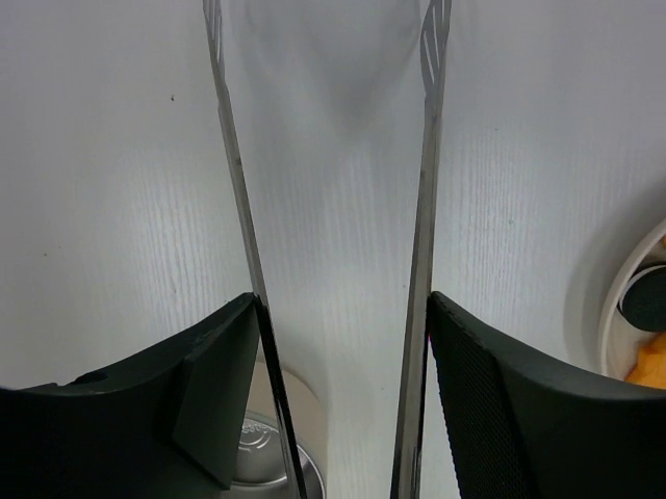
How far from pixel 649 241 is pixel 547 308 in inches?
2.73

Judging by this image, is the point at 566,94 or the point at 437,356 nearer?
the point at 437,356

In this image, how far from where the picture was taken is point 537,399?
0.064m

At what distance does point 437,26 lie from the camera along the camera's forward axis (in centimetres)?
22.6

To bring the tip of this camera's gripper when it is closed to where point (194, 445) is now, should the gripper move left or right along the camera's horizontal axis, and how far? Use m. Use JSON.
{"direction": "left", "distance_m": 0.032}

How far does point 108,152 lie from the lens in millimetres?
245

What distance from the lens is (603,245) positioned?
0.840ft

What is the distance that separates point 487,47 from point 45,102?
0.260m

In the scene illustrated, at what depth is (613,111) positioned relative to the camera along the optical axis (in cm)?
23.6

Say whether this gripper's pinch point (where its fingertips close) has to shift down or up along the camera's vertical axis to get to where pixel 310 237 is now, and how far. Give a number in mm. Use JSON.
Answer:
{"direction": "up", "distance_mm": 27}

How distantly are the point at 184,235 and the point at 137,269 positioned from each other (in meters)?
0.040

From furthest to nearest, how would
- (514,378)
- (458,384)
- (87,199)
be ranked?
(87,199) > (458,384) > (514,378)

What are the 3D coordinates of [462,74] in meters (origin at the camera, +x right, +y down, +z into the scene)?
(0.071, -0.101, 0.232)

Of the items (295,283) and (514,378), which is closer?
(514,378)

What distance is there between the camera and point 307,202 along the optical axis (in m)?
0.251

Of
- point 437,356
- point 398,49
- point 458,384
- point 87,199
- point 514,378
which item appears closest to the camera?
point 514,378

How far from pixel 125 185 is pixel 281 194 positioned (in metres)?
0.097

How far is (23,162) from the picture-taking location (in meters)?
0.247

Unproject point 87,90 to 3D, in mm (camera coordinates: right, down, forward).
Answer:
(-147, -94, 236)

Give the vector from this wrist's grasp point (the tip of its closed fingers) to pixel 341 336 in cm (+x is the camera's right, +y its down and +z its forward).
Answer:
(0.1, 3.9, 12.5)

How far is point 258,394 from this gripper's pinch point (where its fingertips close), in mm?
120

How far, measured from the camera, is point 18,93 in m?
0.237

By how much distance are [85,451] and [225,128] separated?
0.213m

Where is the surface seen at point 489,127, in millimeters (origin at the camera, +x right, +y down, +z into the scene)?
(89, -73, 239)

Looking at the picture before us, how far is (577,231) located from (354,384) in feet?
0.581

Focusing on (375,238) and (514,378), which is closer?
(514,378)

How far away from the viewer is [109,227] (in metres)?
0.257
